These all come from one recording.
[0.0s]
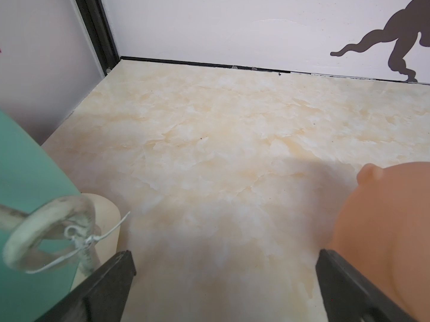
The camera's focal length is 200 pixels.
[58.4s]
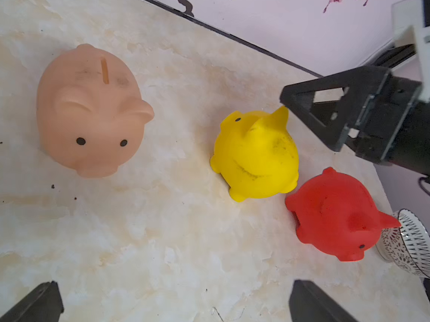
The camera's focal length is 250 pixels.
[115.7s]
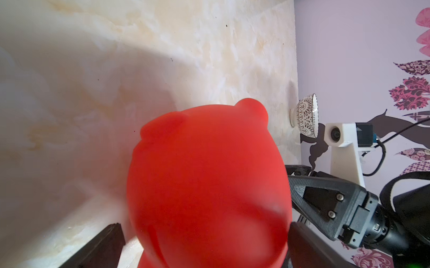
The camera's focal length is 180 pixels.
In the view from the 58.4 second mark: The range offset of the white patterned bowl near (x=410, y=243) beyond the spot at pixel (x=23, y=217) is 316 mm.
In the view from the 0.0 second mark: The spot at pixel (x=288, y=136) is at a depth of 268 mm.
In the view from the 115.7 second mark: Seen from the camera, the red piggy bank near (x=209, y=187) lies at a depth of 83 mm.
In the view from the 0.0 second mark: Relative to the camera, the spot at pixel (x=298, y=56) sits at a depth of 396 mm.
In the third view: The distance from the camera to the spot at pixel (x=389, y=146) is 574 mm.
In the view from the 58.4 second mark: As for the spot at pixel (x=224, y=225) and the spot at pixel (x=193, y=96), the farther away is the spot at pixel (x=193, y=96).
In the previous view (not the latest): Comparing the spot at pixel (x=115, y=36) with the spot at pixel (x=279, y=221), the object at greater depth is the spot at pixel (x=279, y=221).
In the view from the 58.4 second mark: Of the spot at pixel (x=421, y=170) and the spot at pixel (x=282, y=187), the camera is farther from the spot at pixel (x=282, y=187).
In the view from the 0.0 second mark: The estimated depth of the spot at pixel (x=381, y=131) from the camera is 279 mm.
